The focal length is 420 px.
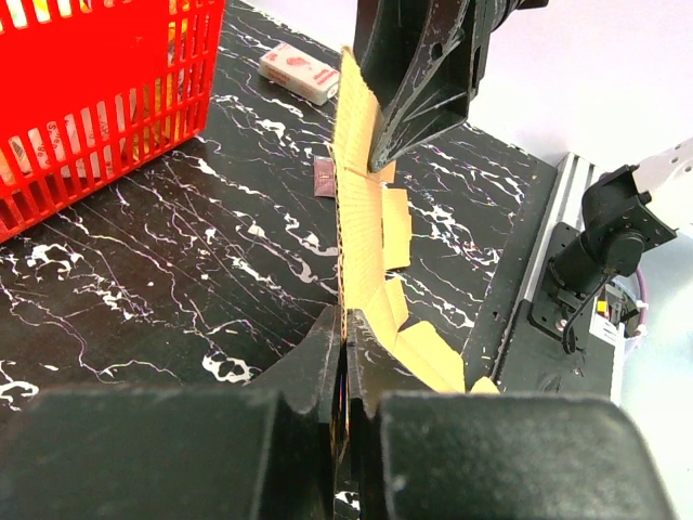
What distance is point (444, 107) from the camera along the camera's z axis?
0.963 ft

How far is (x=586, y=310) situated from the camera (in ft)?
1.658

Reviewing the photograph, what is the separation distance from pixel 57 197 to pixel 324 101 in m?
0.383

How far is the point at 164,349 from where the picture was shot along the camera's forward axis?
360 mm

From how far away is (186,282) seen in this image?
1.323ft

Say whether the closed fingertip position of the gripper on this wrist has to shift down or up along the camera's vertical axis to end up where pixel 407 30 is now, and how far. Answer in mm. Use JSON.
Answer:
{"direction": "up", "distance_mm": 174}

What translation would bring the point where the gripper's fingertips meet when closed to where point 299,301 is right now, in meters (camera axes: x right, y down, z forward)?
(-0.047, 0.018, 0.274)

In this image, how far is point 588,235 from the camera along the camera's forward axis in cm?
45.6

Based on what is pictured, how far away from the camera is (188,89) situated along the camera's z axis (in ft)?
1.470

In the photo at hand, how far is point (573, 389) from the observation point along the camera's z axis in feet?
1.432

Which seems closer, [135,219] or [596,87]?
[135,219]

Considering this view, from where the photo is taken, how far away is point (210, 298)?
1.311 ft

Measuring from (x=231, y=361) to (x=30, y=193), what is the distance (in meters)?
0.223

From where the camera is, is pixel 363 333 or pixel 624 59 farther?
pixel 624 59

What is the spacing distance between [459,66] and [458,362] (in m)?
0.276

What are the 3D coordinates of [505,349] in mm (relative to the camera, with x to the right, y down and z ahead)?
(170, 92, 455)

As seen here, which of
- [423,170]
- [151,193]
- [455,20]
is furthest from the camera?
[423,170]

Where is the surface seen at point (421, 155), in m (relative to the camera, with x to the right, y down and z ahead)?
(0.108, -0.160, 0.621)

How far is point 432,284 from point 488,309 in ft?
0.235

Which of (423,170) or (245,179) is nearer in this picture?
(245,179)

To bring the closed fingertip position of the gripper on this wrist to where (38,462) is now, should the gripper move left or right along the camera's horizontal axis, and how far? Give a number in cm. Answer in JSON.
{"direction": "left", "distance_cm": 2.0}

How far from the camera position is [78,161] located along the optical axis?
1.254ft

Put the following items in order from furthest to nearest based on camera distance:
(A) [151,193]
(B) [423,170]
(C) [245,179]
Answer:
1. (B) [423,170]
2. (C) [245,179]
3. (A) [151,193]

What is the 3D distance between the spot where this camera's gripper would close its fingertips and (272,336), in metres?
0.258

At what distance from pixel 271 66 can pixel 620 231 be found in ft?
1.657

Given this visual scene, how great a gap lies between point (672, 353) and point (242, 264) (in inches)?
20.73

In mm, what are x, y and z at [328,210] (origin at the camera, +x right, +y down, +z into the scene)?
(-23, -64, 509)
